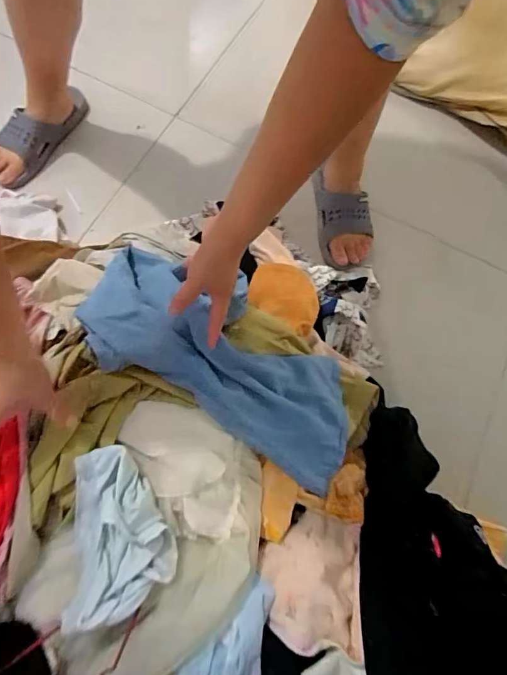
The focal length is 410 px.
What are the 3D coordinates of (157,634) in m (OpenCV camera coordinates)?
(-0.114, 0.338, 0.519)

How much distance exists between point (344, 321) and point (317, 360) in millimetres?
153

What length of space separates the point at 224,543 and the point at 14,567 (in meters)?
0.243

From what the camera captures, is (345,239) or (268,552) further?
(345,239)

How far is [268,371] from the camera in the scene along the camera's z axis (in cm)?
59.2

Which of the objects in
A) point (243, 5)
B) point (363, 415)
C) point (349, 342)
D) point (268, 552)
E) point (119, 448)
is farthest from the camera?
point (243, 5)

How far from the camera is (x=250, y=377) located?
56.7cm

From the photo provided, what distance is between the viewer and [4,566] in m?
0.487

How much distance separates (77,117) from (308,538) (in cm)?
90.5

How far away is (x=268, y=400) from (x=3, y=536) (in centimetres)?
34.7

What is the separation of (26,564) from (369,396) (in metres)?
0.490

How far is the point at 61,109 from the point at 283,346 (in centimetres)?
67.7

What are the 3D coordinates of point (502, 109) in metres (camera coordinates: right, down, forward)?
(0.529, -0.492, 0.871)

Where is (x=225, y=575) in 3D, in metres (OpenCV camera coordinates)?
(-0.036, 0.274, 0.524)

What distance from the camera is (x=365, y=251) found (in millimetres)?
804

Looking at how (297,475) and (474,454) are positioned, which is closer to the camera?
(297,475)

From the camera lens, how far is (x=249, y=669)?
520 millimetres

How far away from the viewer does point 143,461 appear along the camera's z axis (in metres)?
0.535

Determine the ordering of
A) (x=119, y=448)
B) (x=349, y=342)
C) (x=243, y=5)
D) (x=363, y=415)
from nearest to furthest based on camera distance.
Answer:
(x=119, y=448) → (x=363, y=415) → (x=349, y=342) → (x=243, y=5)

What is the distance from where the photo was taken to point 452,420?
2.794 ft

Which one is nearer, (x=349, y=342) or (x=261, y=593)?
(x=261, y=593)

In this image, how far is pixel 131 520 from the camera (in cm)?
48.5

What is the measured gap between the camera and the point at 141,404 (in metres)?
0.553
